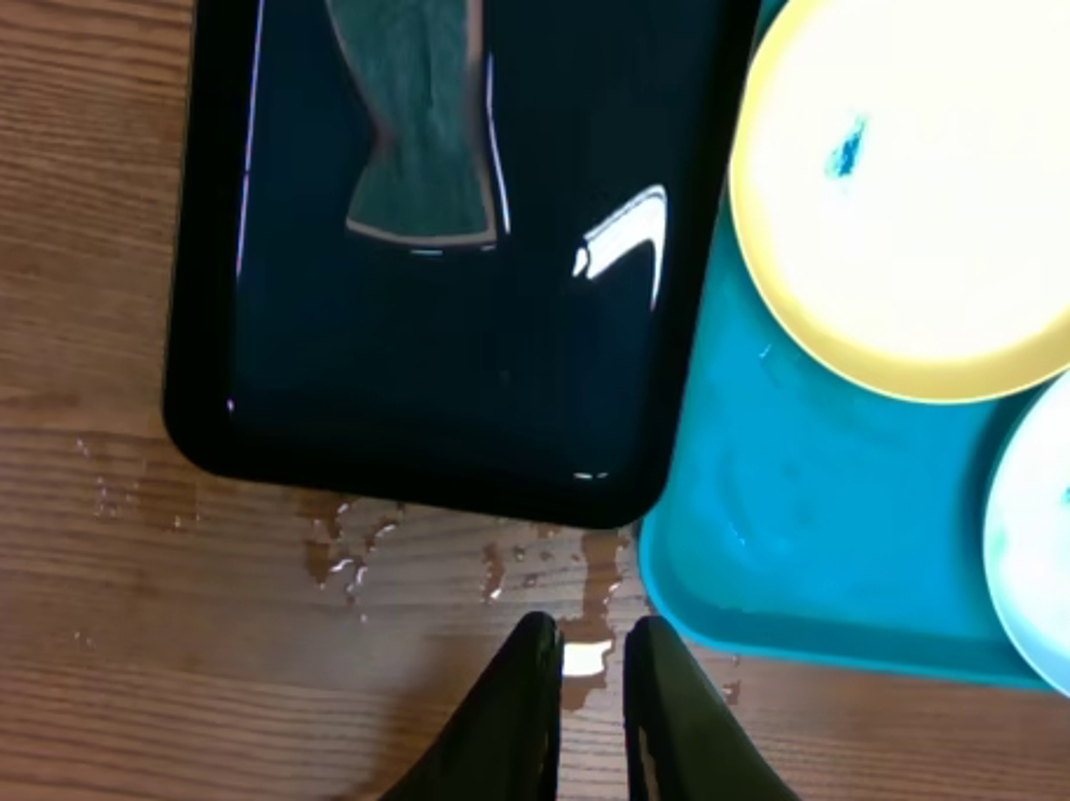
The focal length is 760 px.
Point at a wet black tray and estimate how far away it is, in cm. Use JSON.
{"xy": [450, 359], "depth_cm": 31.3}
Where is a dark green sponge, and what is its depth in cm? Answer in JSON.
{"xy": [417, 111], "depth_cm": 27.0}
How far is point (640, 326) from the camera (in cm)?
31.4
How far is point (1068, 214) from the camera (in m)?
0.31
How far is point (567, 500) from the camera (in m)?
0.32
